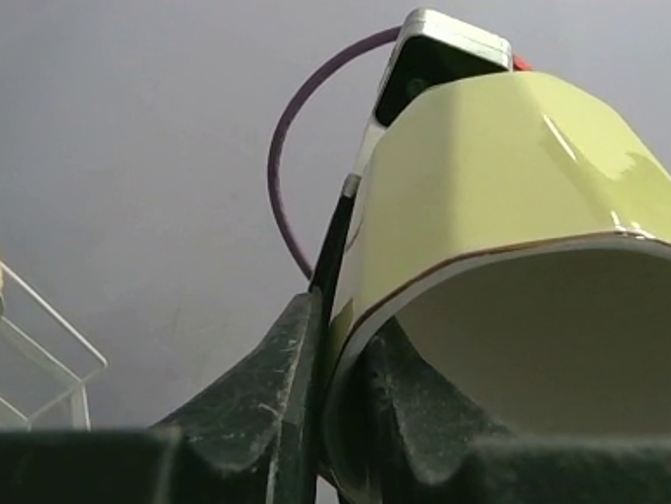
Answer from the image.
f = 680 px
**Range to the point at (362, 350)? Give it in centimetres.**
11.2

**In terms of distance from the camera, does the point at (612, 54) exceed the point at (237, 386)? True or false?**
True

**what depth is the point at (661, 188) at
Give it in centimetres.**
12.6

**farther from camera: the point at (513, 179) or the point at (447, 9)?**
point at (447, 9)

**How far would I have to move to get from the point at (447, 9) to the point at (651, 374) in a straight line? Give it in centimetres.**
56.2

